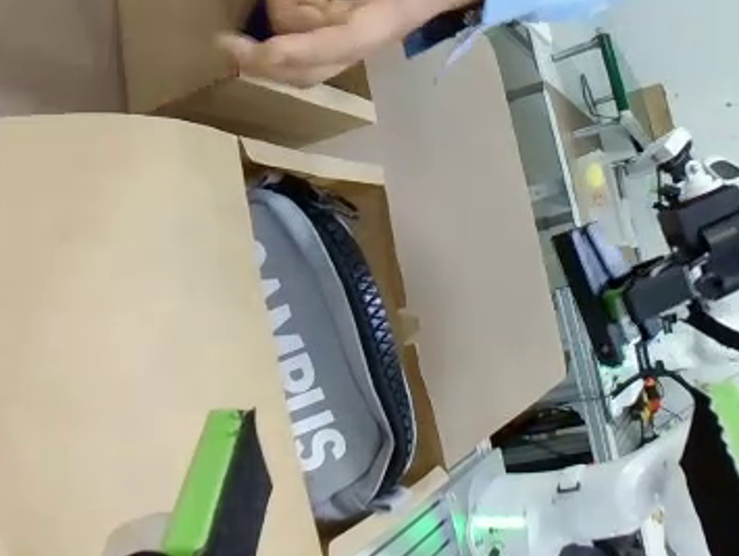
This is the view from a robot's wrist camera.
> Estimate how far from the lens the spot at (80, 96) is. (Unit: inches) Leave out the unit.
16.2
> What distance is there between the spot at (504, 502) and the spot at (80, 96)? (Unit: inches) Leave out the unit.
33.4
> Which lies at the greater depth: the spot at (554, 344) or the spot at (26, 5)?
spot at (554, 344)
